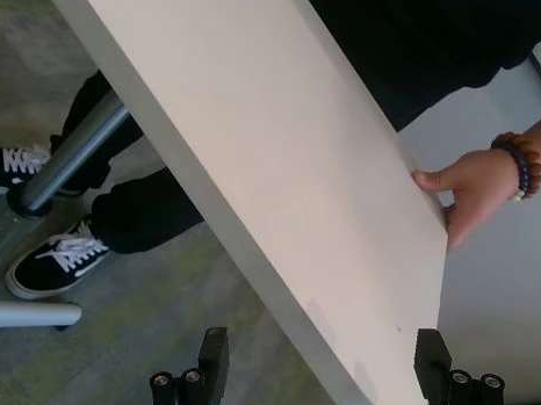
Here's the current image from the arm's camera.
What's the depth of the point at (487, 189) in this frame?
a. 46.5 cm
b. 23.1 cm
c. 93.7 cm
a.
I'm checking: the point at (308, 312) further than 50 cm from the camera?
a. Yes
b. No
b.
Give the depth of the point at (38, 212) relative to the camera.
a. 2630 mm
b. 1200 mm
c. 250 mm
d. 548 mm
d.
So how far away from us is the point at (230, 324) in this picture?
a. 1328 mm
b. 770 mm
a.
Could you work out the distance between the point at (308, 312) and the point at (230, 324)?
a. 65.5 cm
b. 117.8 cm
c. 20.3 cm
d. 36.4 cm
b.
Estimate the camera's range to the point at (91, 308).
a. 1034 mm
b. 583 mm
a.
